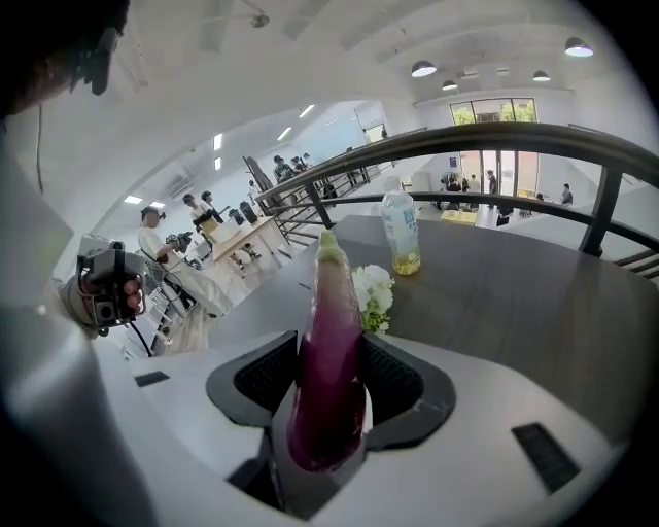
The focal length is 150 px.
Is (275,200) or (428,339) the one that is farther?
(275,200)

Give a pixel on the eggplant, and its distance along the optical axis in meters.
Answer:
(332, 341), 0.084 meters

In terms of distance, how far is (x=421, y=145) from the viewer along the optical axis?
391mm

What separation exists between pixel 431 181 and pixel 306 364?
296.82 inches

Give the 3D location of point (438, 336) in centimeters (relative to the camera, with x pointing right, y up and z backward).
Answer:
(18.2, -13.2, -21.5)

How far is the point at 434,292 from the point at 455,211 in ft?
18.631

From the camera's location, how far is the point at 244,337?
0.388 meters

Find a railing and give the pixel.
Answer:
(494, 139)

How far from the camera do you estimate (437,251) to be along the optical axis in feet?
1.162

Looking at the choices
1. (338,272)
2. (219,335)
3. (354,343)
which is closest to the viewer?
(354,343)

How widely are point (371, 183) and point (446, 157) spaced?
163.51 inches

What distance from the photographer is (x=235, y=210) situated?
5.701 metres

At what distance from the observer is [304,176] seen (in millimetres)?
964

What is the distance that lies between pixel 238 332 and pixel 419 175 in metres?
7.388

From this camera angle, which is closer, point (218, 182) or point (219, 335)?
point (219, 335)

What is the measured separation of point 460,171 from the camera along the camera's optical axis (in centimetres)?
458.3

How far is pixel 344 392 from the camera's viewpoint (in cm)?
7.2

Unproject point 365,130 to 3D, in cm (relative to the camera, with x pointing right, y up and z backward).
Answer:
(112.7, 410.7, -410.2)

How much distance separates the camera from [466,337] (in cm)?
18.8
